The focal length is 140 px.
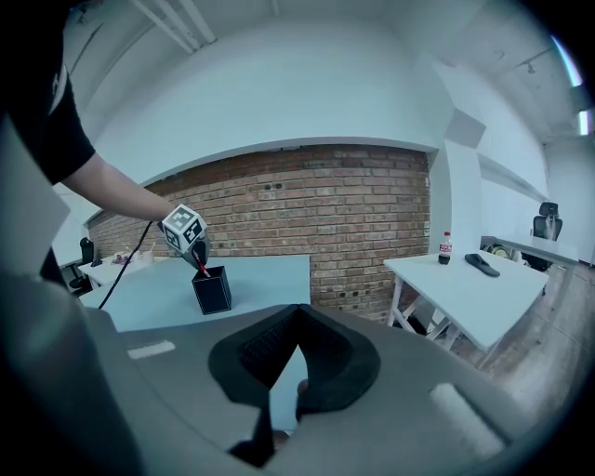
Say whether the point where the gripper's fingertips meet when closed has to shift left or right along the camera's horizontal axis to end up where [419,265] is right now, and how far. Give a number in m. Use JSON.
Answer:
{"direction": "right", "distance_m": 0.572}

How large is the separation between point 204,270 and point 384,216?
3.110 feet

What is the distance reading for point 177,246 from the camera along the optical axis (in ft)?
0.957

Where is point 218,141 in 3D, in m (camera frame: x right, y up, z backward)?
(-0.472, 0.553, -0.653)

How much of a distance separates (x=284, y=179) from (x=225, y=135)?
438 mm

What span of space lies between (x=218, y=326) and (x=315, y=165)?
0.866 meters

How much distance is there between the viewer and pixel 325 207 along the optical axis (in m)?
0.814

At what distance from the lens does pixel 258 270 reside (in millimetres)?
665

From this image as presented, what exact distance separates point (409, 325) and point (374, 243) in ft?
1.674

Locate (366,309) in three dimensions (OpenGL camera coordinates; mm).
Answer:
(494, -530, -916)

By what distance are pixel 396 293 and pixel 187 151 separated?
142.9 cm

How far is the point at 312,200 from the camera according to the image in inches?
31.95

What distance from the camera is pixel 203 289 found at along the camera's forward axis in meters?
0.326

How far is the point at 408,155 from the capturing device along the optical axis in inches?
27.97

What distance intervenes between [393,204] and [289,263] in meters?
0.731

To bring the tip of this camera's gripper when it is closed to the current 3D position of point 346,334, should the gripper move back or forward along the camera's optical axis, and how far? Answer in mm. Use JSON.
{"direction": "back", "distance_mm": 43}

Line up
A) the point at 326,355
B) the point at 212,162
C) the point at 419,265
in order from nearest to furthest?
the point at 326,355, the point at 419,265, the point at 212,162

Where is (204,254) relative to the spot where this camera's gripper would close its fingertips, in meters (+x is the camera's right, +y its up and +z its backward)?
(-0.285, 0.001, -0.278)

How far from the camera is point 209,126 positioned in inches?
25.01

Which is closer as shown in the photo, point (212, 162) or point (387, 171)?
point (387, 171)

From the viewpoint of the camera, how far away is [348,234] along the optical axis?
0.832 metres

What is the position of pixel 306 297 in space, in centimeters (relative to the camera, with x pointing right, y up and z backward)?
(2.1, -18.9, -42.4)

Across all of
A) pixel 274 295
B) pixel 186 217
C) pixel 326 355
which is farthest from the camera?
pixel 274 295

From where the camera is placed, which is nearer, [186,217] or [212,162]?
[186,217]

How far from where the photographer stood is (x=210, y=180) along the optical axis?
2.713 feet

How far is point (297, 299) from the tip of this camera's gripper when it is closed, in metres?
0.336
